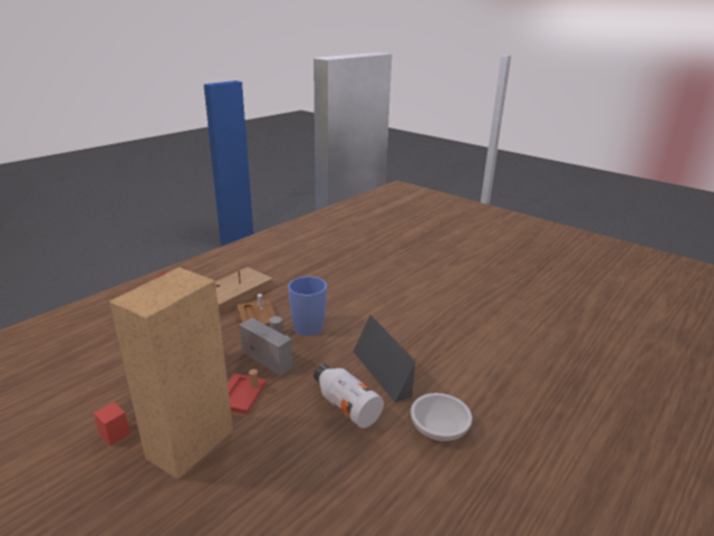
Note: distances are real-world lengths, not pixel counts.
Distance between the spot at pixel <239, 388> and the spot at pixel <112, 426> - 19.1 cm
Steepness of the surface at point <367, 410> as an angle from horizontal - 89°
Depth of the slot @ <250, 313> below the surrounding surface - 0.7 cm
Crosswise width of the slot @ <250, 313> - 1.8 cm
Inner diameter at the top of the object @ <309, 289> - 6.6 cm
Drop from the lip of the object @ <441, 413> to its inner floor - 2.0 cm
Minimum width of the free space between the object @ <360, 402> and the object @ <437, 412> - 4.1 cm
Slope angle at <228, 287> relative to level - 0°
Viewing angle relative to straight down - 63°
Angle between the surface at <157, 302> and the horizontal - 0°
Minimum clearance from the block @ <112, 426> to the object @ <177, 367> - 5.5 cm
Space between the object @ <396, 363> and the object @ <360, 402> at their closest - 4.2 cm
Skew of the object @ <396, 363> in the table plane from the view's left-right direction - 63°
